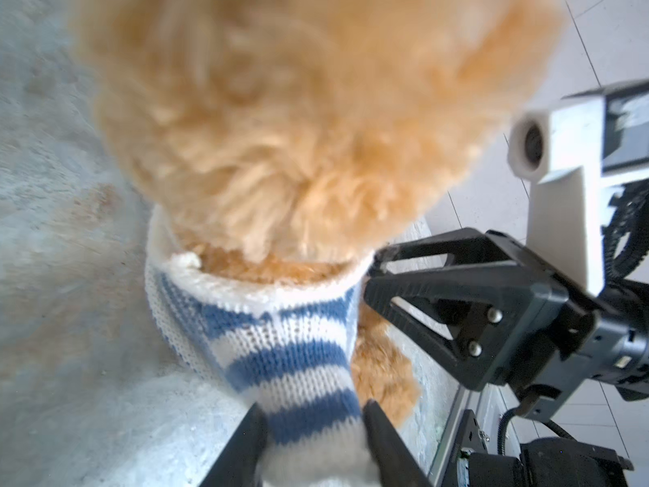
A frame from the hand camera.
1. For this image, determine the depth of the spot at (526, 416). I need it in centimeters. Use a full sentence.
The depth of the spot at (526, 416) is 13.9 cm.
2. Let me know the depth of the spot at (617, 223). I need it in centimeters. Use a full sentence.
The distance between the lens and the spot at (617, 223) is 14.9 cm.
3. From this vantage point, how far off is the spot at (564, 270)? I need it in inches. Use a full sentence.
The range from the camera to the spot at (564, 270) is 5.7 in.
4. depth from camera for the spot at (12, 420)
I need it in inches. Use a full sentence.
The spot at (12, 420) lies at roughly 3.8 in from the camera.
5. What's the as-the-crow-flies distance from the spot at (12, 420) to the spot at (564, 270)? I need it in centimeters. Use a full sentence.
The straight-line distance between the spot at (12, 420) and the spot at (564, 270) is 25.6 cm.
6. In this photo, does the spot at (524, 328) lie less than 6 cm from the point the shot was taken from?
no
